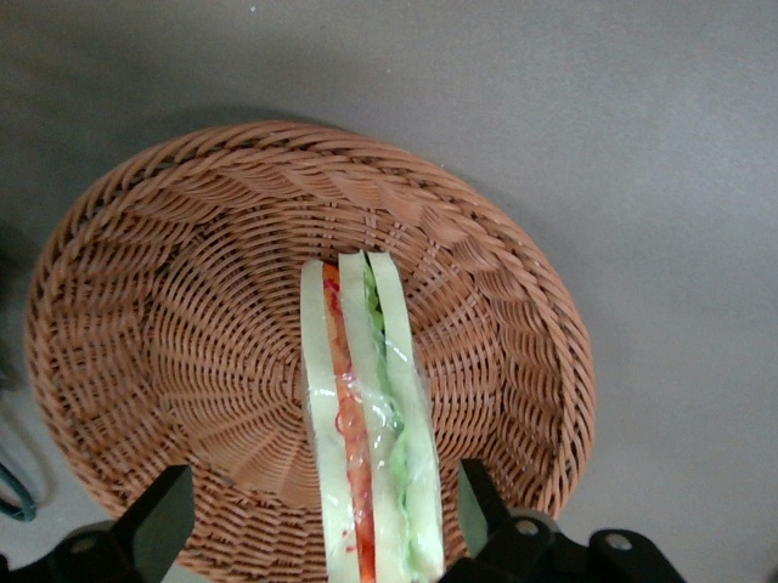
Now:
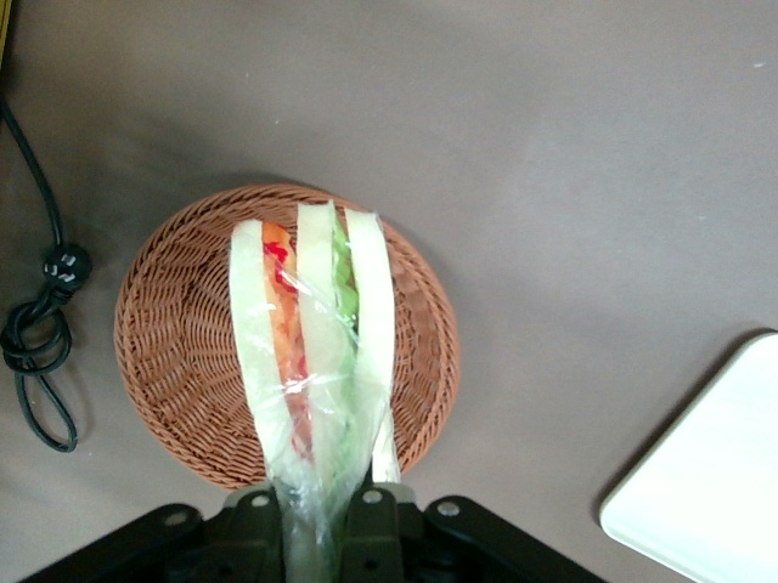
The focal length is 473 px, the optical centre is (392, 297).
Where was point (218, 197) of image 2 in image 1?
[154, 154]
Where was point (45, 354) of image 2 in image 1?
out of view
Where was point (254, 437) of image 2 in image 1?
[270, 505]
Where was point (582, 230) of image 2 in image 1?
out of view
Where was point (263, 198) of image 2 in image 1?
[233, 151]
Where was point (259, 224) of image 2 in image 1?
moved
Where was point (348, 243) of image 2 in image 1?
moved
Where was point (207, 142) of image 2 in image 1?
[139, 58]
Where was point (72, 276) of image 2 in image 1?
out of view
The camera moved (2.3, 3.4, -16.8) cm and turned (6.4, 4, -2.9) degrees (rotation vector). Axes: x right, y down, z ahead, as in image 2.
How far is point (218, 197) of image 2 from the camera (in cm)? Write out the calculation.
Match in image 1: (154, 154)
Lens distortion: small
Corrected for the turn = (154, 154) rotated by (-6.4, -4, 2.9) degrees = (125, 193)
Parallax in x = 125 - 218 = -93 px
Pixels from centre = 125 - 392 = -267 px
Depth = (focal length · move right - pixels from centre · move ahead) / parallax = (473 · 2.3 - (-267) · (-16.8)) / (-93) = (1087.9 - 4485.6) / (-93) = -3397.7 / (-93) = 36.5 cm
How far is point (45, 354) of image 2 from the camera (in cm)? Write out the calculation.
Match in image 1: out of view, so can't triangulate
Estimated depth ≈ 45.8 cm
